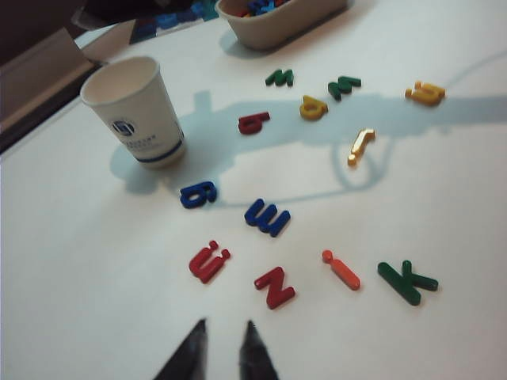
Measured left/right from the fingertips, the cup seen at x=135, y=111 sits 9.7 cm left.
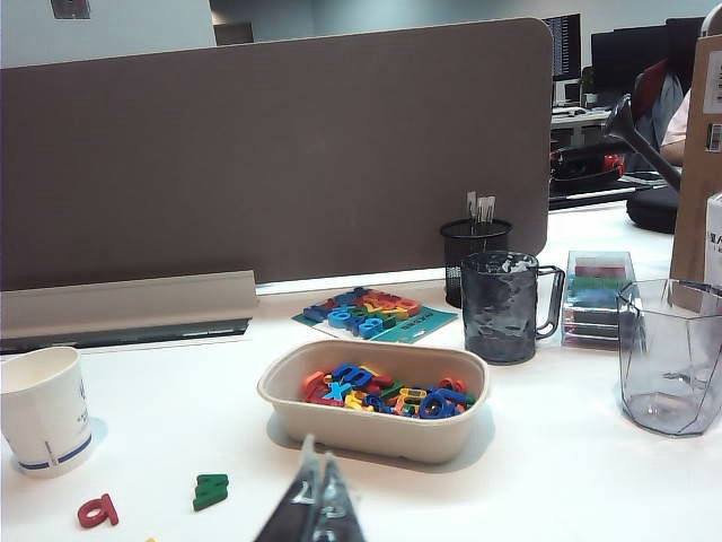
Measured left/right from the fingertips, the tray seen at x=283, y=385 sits 7.1 cm left.
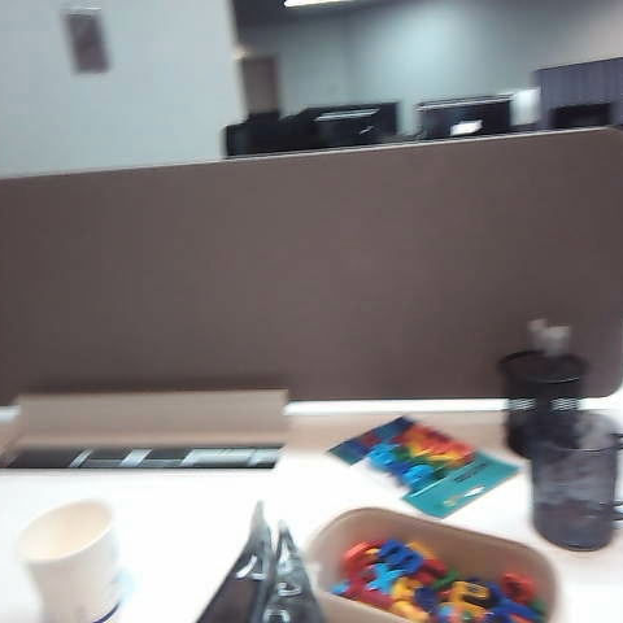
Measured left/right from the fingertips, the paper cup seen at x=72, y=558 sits 17.6 cm left.
